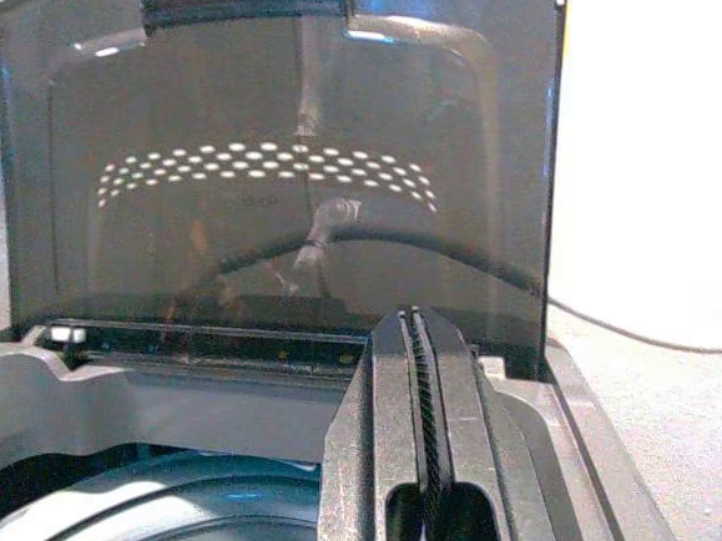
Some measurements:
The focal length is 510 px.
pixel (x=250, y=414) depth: 380 mm
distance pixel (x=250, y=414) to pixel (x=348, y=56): 267 mm
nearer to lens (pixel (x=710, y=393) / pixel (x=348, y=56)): Pixel (x=348, y=56)
